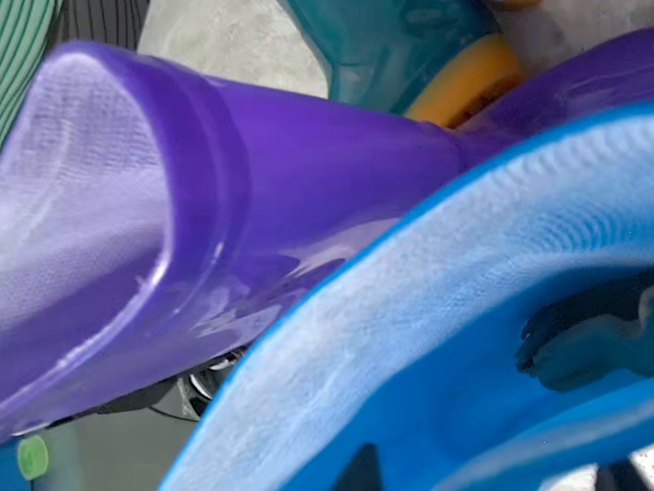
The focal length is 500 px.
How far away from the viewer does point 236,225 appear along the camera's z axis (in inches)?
4.74

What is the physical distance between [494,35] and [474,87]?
37 millimetres

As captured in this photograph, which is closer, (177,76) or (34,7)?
(177,76)

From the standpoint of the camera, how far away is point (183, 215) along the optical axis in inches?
4.36

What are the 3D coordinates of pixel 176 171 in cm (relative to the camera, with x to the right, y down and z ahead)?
(-2.7, -1.4, 10.9)

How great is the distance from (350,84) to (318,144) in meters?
0.237

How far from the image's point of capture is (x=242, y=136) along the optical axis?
0.121 metres

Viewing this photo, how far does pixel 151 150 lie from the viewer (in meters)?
0.115

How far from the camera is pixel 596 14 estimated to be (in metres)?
0.272

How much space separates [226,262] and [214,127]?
0.028m

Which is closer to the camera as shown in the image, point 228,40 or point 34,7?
point 228,40

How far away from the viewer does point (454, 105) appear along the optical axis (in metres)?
0.311

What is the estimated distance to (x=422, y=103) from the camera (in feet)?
1.058

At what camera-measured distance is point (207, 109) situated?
116 mm

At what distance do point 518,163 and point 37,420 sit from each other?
16.4 cm

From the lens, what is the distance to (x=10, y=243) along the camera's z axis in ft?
0.535

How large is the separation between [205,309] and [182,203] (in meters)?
0.032

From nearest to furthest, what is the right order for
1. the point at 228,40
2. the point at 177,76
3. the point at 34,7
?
the point at 177,76, the point at 228,40, the point at 34,7

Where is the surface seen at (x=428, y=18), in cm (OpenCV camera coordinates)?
(6.5, -13.9, 31.7)

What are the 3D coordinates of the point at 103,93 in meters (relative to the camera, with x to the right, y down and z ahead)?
(-0.042, -0.029, 0.114)

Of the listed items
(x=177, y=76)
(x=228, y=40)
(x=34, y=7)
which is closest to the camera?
(x=177, y=76)

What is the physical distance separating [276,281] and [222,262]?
0.081 feet
